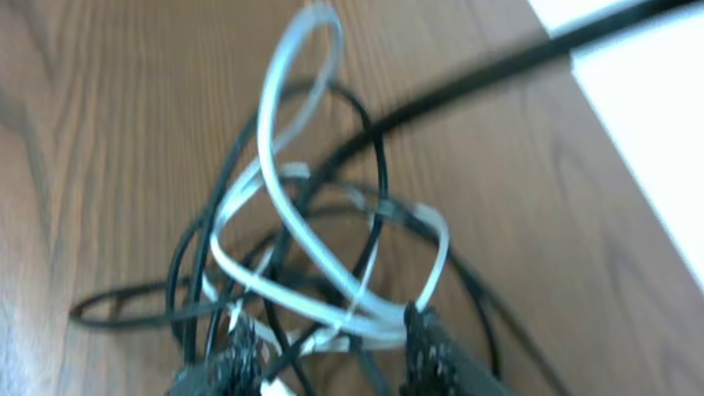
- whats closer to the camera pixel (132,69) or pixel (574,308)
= pixel (132,69)
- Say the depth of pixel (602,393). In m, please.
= 0.312
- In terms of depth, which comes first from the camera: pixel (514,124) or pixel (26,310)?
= pixel (26,310)
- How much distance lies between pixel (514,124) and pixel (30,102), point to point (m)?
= 0.387
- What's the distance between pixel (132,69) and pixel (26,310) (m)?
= 0.164
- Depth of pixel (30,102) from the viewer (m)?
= 0.243
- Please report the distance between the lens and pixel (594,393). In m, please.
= 0.309
